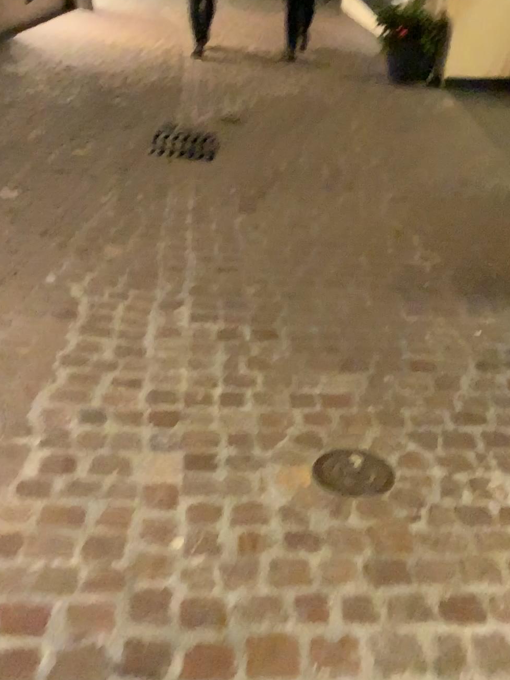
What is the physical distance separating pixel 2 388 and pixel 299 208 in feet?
6.43

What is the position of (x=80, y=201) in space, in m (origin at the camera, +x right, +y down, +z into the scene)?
(-0.77, -0.61, 3.70)

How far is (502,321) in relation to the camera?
9.41 ft

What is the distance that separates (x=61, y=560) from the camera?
66.6 inches

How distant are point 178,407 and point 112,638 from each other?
2.73ft

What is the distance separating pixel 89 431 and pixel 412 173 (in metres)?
2.93

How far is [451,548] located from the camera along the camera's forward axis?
1788 mm

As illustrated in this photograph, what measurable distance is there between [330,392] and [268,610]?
2.91 ft

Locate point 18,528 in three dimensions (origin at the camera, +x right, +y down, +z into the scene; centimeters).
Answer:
(-51, 40, 177)

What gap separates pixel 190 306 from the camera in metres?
2.83

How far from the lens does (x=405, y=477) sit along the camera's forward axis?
2028 mm

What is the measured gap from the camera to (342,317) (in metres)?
2.81

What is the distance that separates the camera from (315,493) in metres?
1.95

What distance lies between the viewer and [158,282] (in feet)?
9.79

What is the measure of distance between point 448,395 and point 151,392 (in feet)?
2.82

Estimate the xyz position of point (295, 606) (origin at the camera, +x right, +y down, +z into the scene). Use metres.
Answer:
(0.08, 0.53, 1.61)

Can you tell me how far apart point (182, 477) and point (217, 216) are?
191 centimetres

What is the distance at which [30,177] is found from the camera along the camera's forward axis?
392 centimetres
